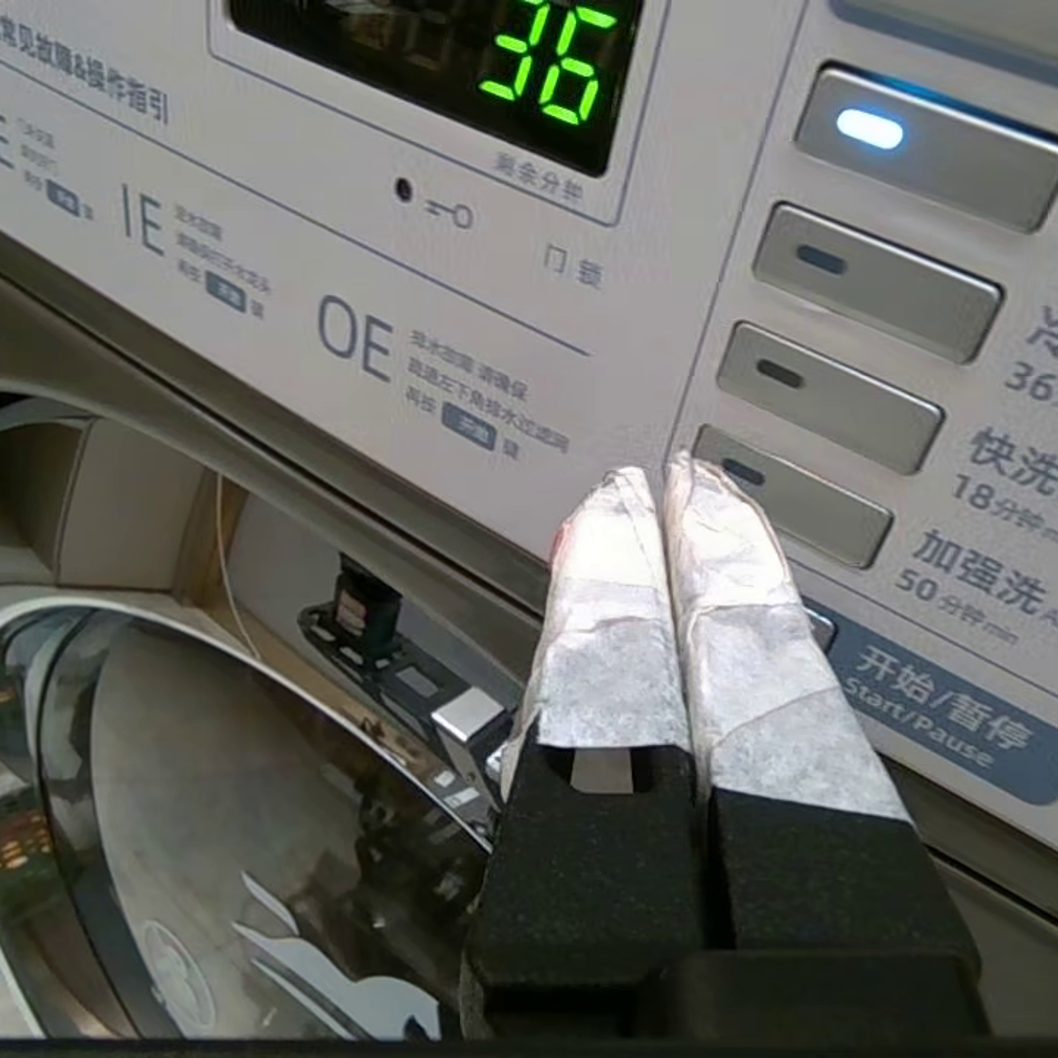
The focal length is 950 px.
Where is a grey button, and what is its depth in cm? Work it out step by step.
Position in the image: (880, 284)
Edges: (763, 238), (987, 328)
Size in the image = √((987 - 763)² + (328 - 238)²) = 241 px
Actual size ≈ 2.9 cm
Distance from the camera = focal length × actual size / size in the image = 950 × 2.9 / 241 = 11.4 cm
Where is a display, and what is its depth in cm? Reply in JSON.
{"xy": [515, 63], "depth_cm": 12.8}
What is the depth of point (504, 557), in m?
0.170
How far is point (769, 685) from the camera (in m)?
0.092
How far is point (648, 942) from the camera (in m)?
0.070
